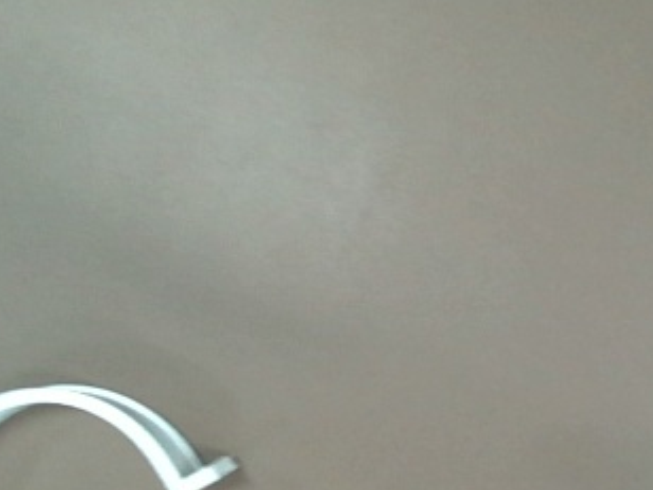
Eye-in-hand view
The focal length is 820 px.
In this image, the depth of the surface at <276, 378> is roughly 0.428 metres.
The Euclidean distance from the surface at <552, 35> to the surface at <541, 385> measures 0.174 metres.
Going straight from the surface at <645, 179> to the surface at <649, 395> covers 0.107 metres.
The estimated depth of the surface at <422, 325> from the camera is 0.413 metres.
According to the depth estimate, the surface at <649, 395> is 0.383 metres from the camera.
